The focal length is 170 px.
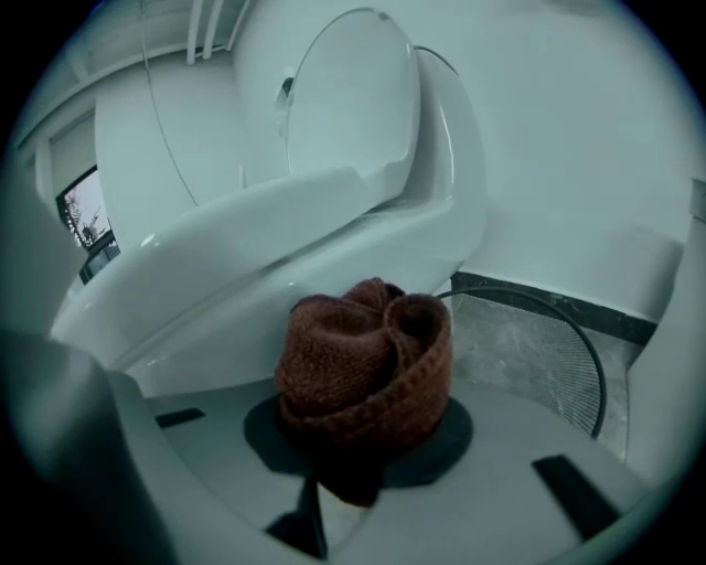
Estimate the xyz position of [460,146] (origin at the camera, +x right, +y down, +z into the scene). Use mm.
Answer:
(121, -162, 147)

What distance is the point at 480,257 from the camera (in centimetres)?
49.4

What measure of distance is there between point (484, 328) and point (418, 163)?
1.696 feet

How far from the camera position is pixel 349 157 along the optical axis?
21.2 cm

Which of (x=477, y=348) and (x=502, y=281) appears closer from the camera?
(x=477, y=348)

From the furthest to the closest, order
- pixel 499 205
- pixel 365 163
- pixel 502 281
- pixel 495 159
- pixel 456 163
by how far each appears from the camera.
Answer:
pixel 502 281, pixel 499 205, pixel 495 159, pixel 365 163, pixel 456 163

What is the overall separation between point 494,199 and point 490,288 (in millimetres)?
304

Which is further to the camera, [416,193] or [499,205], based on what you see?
[499,205]

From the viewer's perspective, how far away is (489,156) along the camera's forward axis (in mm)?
322

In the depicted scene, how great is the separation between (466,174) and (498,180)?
13.53 inches

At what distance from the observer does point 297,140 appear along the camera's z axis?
29.4 cm

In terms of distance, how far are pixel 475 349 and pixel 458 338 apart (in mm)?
63

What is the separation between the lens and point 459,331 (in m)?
0.466

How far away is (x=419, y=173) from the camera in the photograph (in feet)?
0.517

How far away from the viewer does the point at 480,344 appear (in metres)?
0.405

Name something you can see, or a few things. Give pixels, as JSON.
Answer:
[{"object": "bunched brown cloth", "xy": [364, 352]}, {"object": "toilet", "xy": [277, 243]}]

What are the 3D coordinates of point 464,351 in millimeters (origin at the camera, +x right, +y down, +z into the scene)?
(302, 199, 408)

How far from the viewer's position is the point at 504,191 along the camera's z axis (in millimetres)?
343
